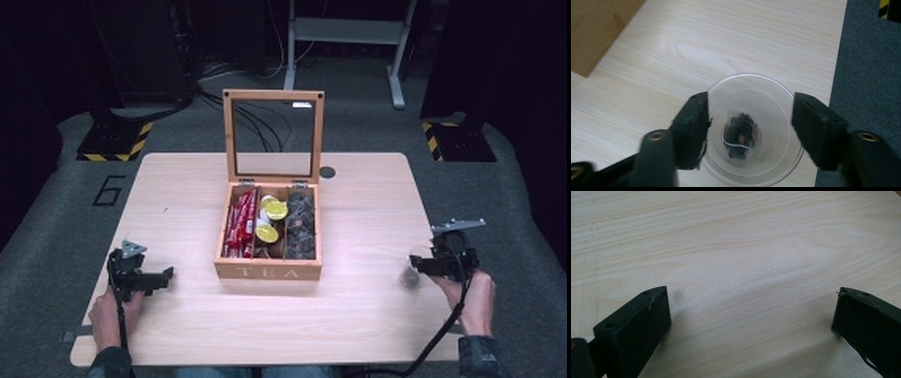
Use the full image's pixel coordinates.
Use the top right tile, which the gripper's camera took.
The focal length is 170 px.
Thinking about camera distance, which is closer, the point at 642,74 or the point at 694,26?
the point at 642,74

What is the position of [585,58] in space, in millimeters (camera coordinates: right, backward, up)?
(-183, -205, 42)

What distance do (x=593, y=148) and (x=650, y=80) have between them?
9.6cm

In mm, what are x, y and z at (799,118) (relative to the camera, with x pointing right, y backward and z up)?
(34, -90, -14)

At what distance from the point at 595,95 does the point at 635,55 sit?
0.226ft

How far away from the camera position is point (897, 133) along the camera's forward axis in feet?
2.90

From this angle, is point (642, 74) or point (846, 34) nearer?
point (642, 74)

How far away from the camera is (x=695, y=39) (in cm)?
23.7

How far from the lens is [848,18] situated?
3.660ft

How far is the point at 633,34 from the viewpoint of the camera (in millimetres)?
238

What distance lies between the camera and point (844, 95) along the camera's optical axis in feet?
3.10

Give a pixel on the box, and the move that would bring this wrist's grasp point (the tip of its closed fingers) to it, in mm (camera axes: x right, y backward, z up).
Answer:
(597, 31), offset (-178, -94, 83)

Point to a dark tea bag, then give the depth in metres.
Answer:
[740,135], 0.161 metres

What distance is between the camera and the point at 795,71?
8.71 inches

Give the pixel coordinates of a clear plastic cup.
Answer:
(773,101)

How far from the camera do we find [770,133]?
7.15 inches

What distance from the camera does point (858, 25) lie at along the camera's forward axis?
1097 millimetres

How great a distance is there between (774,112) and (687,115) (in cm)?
12.7

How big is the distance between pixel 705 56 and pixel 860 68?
43.37 inches

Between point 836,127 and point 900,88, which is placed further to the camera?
point 900,88
